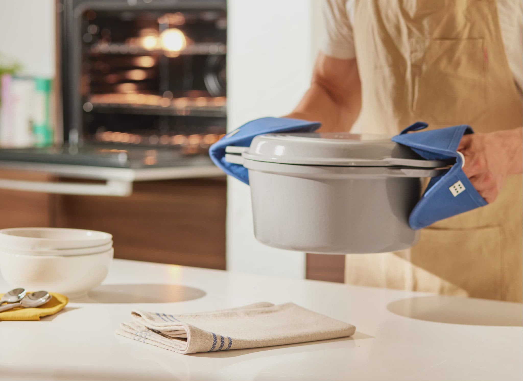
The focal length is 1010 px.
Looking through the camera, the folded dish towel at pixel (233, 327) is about 136.4cm away.
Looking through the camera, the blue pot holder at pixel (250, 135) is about 156.0cm away.
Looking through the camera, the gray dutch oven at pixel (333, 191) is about 138.5cm away.
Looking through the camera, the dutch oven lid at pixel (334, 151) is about 137.4cm away.
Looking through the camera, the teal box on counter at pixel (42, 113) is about 342.4cm away.
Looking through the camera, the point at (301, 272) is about 286.3cm away.
